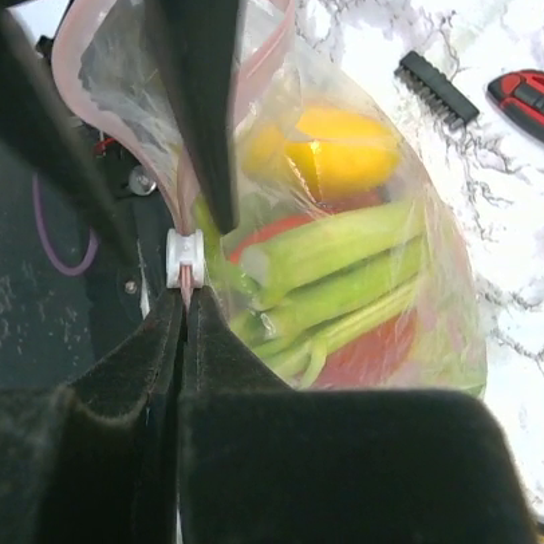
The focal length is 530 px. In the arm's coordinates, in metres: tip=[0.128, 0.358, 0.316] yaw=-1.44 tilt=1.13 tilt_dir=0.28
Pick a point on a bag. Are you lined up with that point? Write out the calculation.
Bag: pixel (341, 274)
Going straight down, the gripper lands at: (317, 330)
Gap right in the picture: about 0.036 m
Gap up in the picture: about 0.014 m
Picture right, in the arm's axes = (cos(yaw), sin(yaw)) = (cos(-1.44), sin(-1.44)) = (0.130, -0.991)
Picture up, in the arm's axes = (-sin(yaw), cos(yaw)) = (0.991, 0.130)
Move = gap right * picture right + gap up * picture up = 0.036 * (0.130, -0.991) + 0.014 * (0.991, 0.130) = (0.019, -0.034) m
New position = tip + move = (0.128, 0.358) + (0.019, -0.034) = (0.147, 0.324) m
Length of the move = sqrt(0.019^2 + (-0.034)^2) = 0.039 m
Lined up (within 0.02 m)? 0.039 >= 0.02, so no
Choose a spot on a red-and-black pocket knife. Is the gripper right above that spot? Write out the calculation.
Red-and-black pocket knife: pixel (532, 97)
Going straight down, the gripper lands at: (317, 330)
Gap right in the picture: about 0.173 m
Gap up in the picture: about 0.168 m
Picture right, in the arm's axes = (cos(yaw), sin(yaw)) = (cos(-1.44), sin(-1.44)) = (0.130, -0.991)
Picture up, in the arm's axes = (-sin(yaw), cos(yaw)) = (0.991, 0.130)
Move = gap right * picture right + gap up * picture up = 0.173 * (0.130, -0.991) + 0.168 * (0.991, 0.130) = (0.189, -0.150) m
New position = tip + move = (0.128, 0.358) + (0.189, -0.150) = (0.317, 0.208) m
Length of the move = sqrt(0.189^2 + (-0.150)^2) = 0.241 m
Lined up (within 0.02 m)? 0.241 >= 0.02, so no
